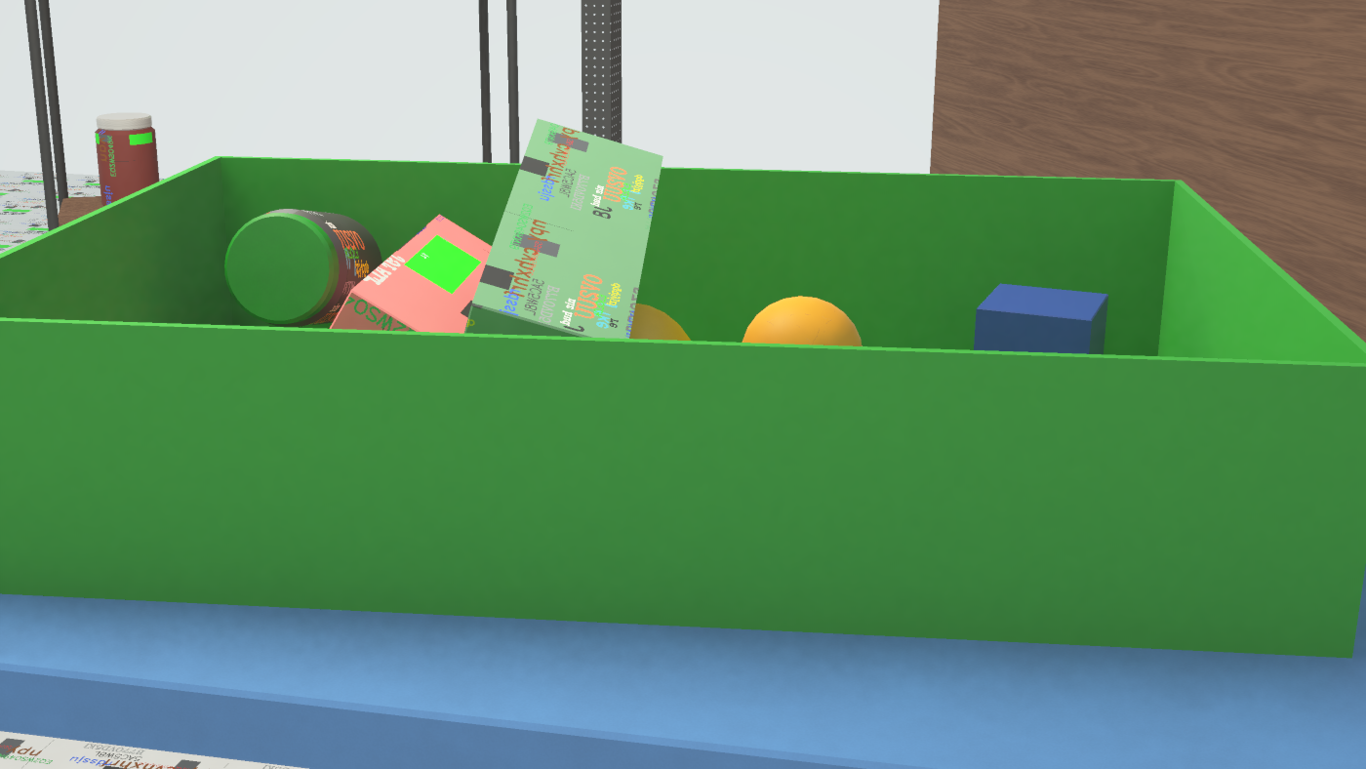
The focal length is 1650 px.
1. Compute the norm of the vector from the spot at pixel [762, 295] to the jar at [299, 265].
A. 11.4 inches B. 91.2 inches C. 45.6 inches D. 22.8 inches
A. 11.4 inches
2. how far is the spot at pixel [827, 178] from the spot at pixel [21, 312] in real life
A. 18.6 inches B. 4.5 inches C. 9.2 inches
A. 18.6 inches
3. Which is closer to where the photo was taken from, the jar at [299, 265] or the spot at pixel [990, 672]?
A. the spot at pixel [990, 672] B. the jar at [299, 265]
A. the spot at pixel [990, 672]
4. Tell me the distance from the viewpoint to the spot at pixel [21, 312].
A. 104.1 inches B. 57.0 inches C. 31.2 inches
C. 31.2 inches
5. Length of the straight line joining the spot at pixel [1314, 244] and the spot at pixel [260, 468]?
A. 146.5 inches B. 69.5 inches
A. 146.5 inches
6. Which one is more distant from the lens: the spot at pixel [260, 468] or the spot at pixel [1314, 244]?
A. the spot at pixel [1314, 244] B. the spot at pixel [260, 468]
A. the spot at pixel [1314, 244]
